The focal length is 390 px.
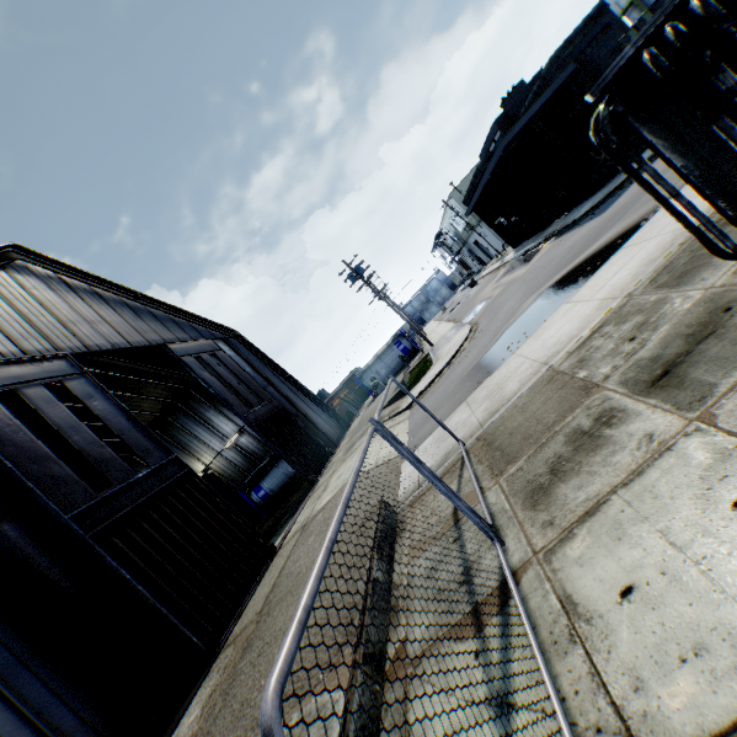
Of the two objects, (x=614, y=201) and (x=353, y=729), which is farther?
(x=614, y=201)

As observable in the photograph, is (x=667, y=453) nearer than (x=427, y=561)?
Yes

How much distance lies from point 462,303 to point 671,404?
42.2 metres

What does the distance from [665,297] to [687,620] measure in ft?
17.2

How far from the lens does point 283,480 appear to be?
27.4 m

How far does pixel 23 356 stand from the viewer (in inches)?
498

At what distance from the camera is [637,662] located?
266 cm

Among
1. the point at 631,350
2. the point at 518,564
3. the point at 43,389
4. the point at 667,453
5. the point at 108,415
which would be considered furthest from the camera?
the point at 108,415

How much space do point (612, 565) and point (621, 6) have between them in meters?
66.6

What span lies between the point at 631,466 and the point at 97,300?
21.9 m

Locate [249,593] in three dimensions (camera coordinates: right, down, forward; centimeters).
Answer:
(-362, 682, 1196)

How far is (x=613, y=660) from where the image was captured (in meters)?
2.80

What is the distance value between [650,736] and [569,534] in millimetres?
1834

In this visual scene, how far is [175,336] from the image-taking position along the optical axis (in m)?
21.7

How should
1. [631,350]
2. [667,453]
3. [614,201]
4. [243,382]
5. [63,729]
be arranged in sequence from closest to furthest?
[667,453] < [631,350] < [63,729] < [614,201] < [243,382]

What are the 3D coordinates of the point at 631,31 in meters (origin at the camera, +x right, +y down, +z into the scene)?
(14.32, -18.34, 21.35)

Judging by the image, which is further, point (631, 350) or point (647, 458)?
point (631, 350)

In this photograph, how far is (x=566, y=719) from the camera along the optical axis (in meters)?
2.59

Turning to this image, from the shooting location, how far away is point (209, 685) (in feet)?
27.4

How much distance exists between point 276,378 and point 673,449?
2579cm

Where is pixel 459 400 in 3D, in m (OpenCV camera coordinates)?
(2.91, 1.02, 12.62)

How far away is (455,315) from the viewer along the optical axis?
39.0 m

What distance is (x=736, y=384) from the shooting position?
148 inches
